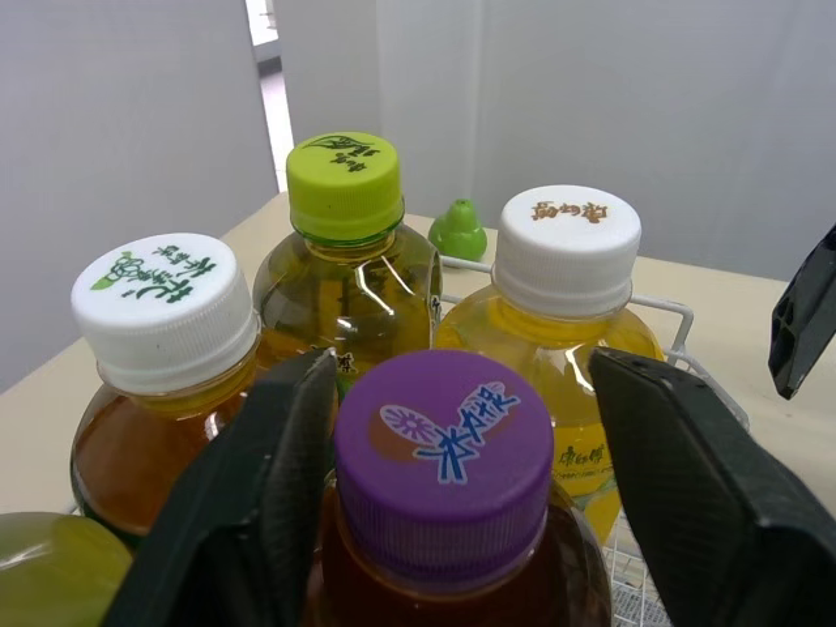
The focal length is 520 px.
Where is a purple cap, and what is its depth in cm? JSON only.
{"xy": [446, 444], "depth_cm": 6.7}
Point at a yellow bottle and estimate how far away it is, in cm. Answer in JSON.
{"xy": [555, 297], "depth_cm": 11.0}
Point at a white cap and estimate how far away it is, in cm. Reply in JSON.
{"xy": [163, 312], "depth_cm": 9.2}
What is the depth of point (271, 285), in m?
0.161
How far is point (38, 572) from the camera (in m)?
0.084
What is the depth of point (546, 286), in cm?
11.0
